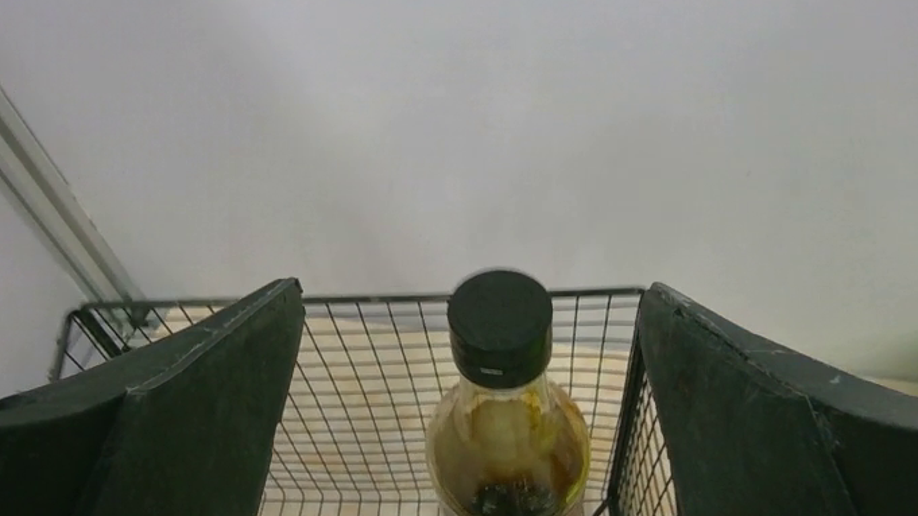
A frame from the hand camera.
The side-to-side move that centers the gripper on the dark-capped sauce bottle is 1.6 cm to the right.
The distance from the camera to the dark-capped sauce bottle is 20.9 cm.
